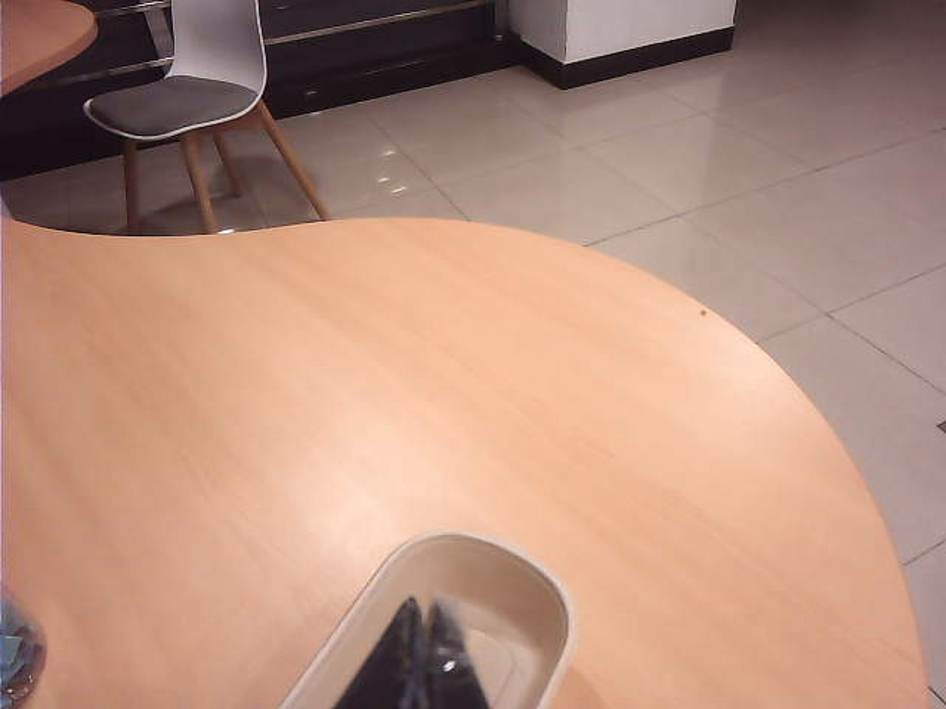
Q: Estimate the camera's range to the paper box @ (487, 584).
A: 401 millimeters
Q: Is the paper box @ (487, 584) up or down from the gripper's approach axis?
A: down
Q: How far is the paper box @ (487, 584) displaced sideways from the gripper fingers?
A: right: 8 millimeters
